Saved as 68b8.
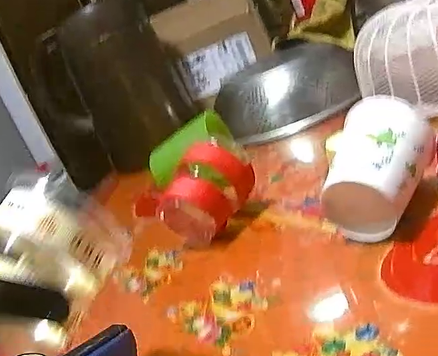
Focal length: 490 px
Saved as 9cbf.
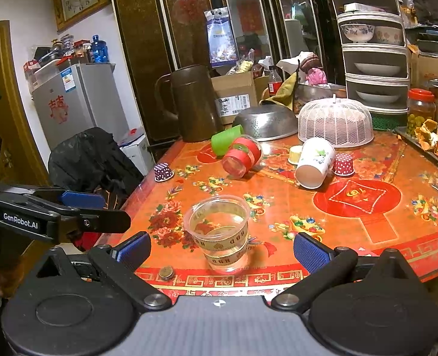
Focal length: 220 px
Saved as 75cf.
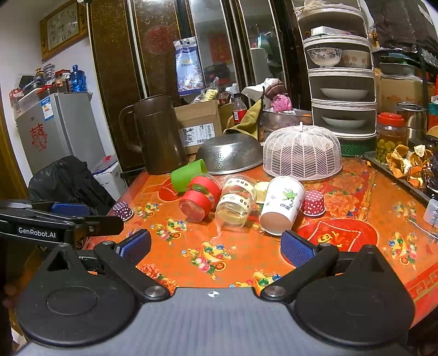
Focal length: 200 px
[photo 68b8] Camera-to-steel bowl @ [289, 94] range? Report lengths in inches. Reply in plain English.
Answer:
I'd say 23.9 in.
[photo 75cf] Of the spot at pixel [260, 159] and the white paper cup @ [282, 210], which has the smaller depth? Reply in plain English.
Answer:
The white paper cup @ [282, 210] is closer.
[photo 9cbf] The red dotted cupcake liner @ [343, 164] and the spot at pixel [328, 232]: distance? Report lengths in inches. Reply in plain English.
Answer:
Best guess: 6.5 in.
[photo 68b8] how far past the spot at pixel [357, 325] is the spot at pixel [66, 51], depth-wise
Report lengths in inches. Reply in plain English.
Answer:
17.9 in more distance.
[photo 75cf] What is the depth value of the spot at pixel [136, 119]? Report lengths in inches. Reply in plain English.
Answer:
The spot at pixel [136, 119] sits about 24.7 in away.
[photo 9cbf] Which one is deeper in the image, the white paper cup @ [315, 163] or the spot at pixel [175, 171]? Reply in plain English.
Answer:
I think the spot at pixel [175, 171].
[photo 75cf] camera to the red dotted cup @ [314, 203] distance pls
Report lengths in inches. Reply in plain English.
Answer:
About 12.7 in from the camera.
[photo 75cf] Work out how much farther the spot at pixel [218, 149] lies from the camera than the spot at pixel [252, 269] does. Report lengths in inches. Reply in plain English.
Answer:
Estimated 13.4 in.
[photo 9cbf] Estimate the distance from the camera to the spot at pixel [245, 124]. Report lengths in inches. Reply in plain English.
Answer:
The depth is 26.8 in.
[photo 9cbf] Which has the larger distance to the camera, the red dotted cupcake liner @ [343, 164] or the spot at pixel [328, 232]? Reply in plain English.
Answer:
The red dotted cupcake liner @ [343, 164].
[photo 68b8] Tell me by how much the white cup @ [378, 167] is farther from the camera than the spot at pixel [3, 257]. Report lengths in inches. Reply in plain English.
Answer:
Around 3.9 in, I think.
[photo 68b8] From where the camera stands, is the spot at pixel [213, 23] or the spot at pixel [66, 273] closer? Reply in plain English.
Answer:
The spot at pixel [66, 273], I think.
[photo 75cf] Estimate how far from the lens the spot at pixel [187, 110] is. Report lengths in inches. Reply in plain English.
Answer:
Estimated at 29.1 in.
